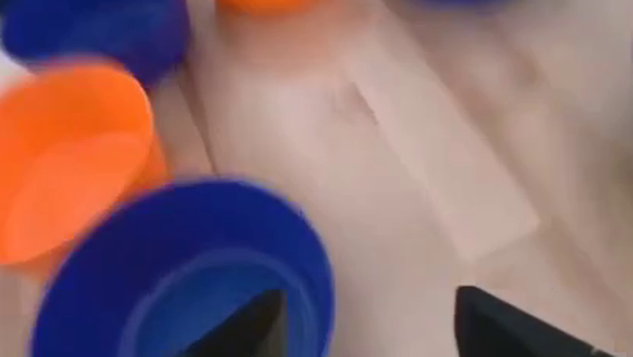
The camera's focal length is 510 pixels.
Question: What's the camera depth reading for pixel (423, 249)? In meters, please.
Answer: 0.231

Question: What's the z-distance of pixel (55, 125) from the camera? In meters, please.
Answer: 0.289

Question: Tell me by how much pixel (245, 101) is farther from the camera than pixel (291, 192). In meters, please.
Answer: 0.045

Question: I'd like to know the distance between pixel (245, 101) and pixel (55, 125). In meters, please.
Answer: 0.106

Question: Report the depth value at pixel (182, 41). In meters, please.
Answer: 0.334

